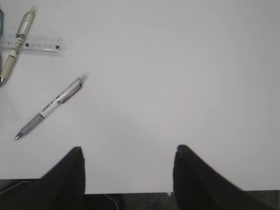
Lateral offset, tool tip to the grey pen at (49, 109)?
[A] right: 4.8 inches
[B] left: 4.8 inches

[B] left: 4.8 inches

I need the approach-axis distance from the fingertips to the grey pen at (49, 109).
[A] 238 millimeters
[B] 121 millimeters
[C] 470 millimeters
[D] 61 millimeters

[A] 238 millimeters

